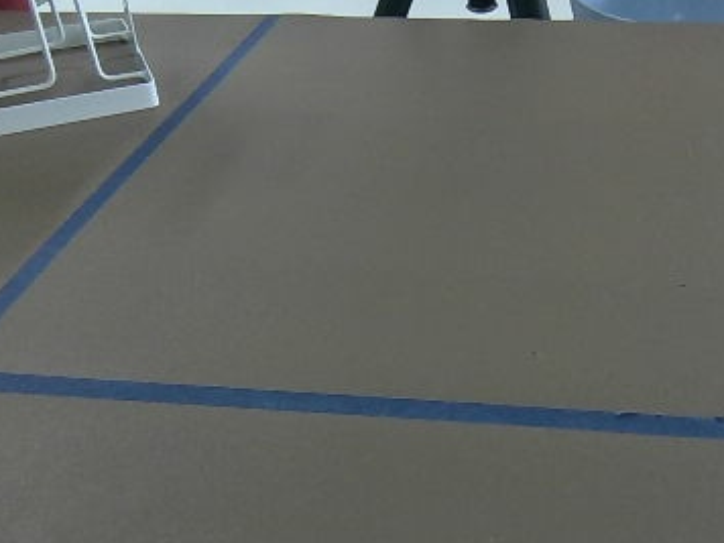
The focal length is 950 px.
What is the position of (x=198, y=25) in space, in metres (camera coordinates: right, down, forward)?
(-0.107, -0.163, 0.658)

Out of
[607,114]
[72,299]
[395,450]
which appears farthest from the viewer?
[607,114]

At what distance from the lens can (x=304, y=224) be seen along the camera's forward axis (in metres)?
0.413

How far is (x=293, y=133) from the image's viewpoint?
49.8cm

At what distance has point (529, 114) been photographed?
497mm

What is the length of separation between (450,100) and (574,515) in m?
0.308

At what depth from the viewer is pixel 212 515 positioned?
27.3 centimetres

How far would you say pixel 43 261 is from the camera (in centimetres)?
40.5

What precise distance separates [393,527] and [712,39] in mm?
432

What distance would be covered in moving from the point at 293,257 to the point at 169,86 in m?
0.216

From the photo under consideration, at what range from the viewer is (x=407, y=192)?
1.416ft

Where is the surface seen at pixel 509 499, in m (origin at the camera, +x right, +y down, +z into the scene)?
(0.042, 0.065, 0.266)

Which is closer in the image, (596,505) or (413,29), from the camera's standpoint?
(596,505)

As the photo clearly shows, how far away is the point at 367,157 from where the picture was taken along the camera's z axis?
466mm

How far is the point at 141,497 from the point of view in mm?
283

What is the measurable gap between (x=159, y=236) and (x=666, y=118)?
10.18 inches

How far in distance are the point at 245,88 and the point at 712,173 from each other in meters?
0.268

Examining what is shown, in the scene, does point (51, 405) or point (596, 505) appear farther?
point (51, 405)

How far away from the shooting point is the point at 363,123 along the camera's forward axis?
502mm

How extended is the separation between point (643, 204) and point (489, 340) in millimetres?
120

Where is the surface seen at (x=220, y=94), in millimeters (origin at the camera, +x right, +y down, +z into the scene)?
(-78, -98, 548)

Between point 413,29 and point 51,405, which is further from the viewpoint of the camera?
point 413,29

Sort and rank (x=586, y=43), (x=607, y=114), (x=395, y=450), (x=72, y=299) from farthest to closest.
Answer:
(x=586, y=43)
(x=607, y=114)
(x=72, y=299)
(x=395, y=450)
